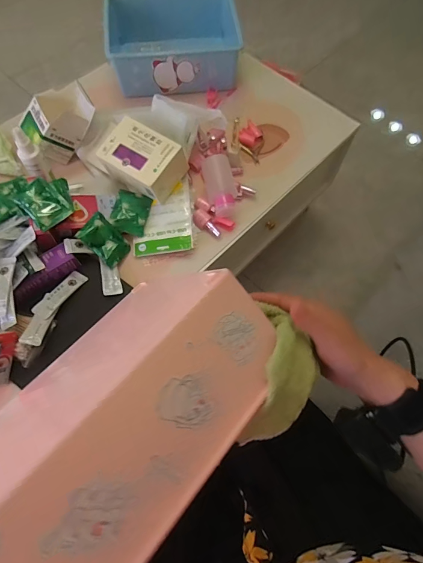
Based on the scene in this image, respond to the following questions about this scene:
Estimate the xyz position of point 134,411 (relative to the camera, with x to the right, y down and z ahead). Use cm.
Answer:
(-5.7, 9.7, 25.3)

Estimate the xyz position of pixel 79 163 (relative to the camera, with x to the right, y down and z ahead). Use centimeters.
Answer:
(-29.5, -26.1, 79.1)

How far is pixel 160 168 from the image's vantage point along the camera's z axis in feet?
2.189

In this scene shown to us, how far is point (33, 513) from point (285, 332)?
0.232m

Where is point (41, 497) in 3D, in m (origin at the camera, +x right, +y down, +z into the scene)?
(-0.108, 0.138, 0.213)

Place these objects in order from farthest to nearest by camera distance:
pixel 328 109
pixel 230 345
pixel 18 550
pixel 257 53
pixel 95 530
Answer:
pixel 257 53 → pixel 328 109 → pixel 230 345 → pixel 95 530 → pixel 18 550

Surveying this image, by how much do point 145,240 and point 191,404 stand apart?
18.49 inches

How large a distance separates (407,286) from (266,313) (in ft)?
1.319

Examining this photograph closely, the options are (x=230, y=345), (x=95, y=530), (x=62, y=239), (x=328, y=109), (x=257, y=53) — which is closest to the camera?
(x=95, y=530)

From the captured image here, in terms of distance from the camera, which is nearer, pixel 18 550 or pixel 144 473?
pixel 18 550

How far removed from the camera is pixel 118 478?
0.240m

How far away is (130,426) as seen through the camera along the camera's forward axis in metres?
0.250

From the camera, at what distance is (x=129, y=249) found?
0.693 m

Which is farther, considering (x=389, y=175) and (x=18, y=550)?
(x=389, y=175)

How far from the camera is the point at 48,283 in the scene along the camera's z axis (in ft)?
2.087

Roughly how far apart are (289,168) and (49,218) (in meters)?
0.510

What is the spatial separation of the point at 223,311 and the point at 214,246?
0.427 m

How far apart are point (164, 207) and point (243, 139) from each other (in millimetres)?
266

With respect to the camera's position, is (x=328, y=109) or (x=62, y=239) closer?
(x=62, y=239)

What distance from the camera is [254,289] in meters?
1.067

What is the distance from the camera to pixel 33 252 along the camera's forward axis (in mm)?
635

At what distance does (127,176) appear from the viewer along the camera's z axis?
0.686 m

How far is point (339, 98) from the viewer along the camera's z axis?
1.577 m
